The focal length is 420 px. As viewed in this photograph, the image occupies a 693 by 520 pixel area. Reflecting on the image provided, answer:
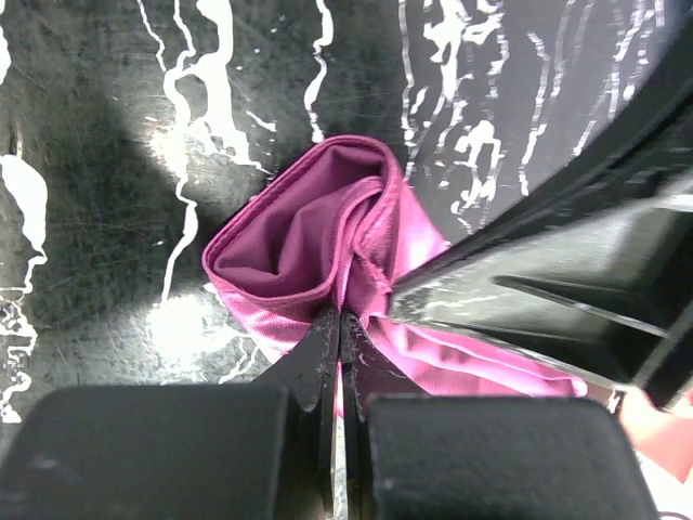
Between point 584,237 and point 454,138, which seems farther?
point 454,138

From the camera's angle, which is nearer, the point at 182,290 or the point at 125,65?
the point at 125,65

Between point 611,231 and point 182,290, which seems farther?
point 182,290

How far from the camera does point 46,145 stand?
11.3 centimetres

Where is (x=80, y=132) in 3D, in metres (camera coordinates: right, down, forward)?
(-0.074, -0.036, 0.116)

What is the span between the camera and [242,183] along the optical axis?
14.7cm

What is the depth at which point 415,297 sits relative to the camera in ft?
0.451

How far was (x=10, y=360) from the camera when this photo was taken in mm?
127

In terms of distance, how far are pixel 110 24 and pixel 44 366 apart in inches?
4.10

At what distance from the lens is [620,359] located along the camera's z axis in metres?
0.136

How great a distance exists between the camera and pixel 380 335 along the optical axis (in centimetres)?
15.5

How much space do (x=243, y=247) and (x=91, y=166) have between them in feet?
0.162

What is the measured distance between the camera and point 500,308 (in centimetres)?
13.7

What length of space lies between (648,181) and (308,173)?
0.101 meters

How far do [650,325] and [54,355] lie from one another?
0.597 feet

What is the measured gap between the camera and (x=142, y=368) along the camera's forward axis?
0.151 metres

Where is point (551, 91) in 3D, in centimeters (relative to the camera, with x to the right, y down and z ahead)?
(10.8, -9.1, 22.2)

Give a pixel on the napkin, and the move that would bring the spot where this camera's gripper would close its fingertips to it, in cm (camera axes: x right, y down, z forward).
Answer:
[292,233], offset (-1.6, -2.9, -0.9)
